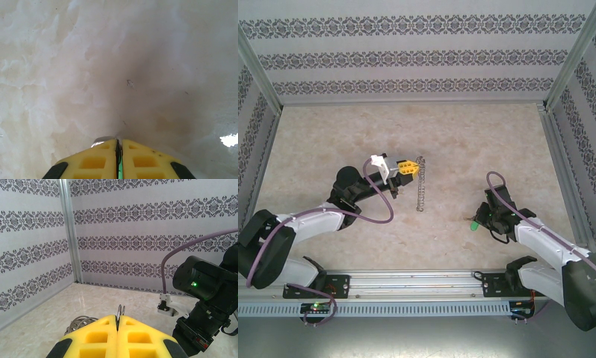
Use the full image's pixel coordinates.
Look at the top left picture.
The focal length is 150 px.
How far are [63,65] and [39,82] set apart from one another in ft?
0.09

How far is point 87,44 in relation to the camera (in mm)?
103

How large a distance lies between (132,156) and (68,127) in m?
0.07

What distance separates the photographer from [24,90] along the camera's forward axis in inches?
5.09

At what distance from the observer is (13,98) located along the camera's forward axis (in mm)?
136

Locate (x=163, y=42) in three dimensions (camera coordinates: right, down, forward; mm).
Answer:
(26, -28, 86)

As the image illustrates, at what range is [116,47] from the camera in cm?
9.6

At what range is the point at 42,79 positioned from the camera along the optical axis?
0.12 metres

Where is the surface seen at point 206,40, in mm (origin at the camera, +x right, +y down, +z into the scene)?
(47, -27, 78)

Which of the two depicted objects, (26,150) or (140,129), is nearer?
(140,129)

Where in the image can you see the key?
(119, 168)

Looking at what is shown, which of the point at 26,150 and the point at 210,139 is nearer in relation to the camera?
the point at 210,139

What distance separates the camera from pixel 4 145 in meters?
0.15

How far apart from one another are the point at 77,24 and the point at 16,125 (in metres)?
0.11

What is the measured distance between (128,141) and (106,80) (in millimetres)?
42

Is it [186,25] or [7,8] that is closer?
[186,25]

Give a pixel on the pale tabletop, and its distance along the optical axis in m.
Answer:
(74, 74), 0.109 m

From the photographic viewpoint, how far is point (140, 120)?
0.10 metres

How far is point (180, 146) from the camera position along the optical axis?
8.8 centimetres
